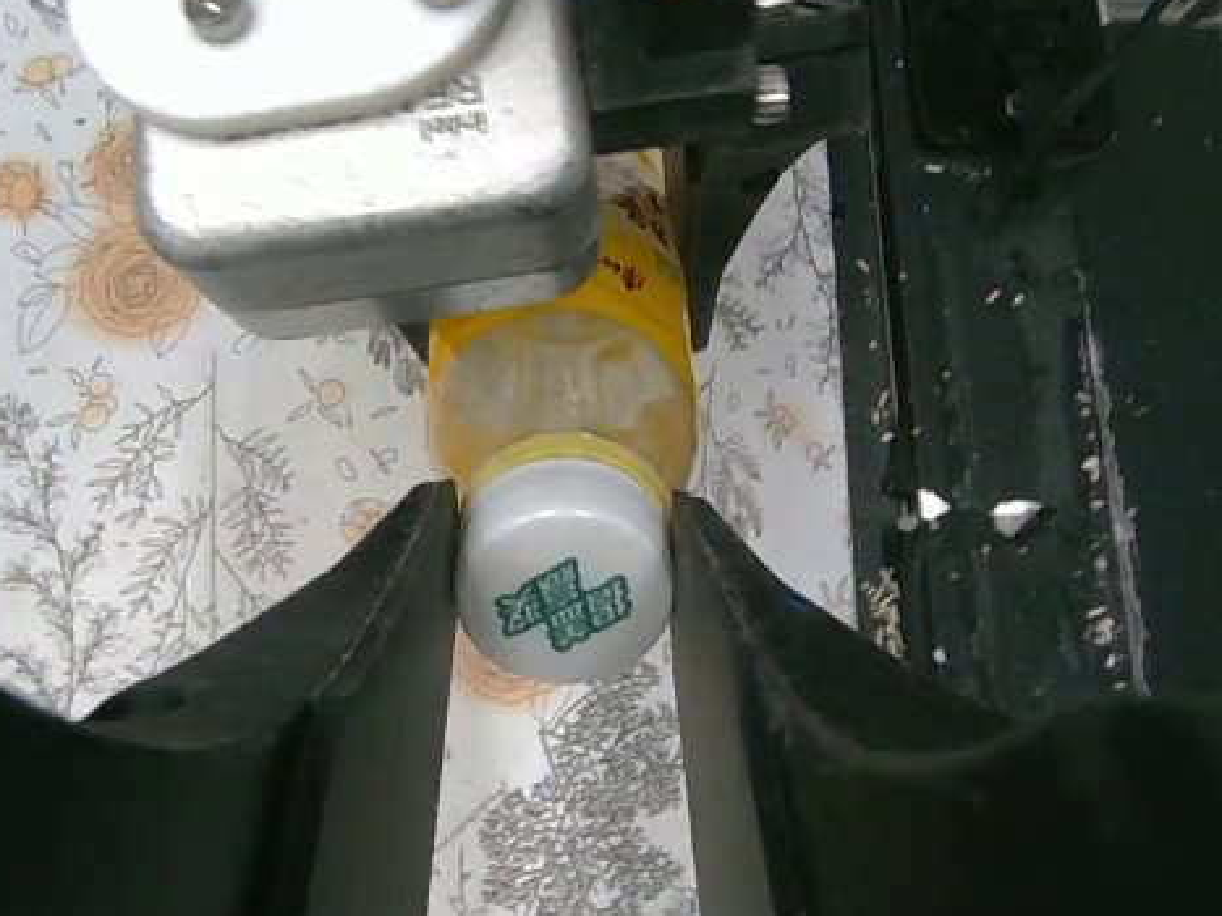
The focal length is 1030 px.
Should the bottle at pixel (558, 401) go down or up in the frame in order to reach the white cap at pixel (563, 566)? Down
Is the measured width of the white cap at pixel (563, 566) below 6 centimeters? Yes
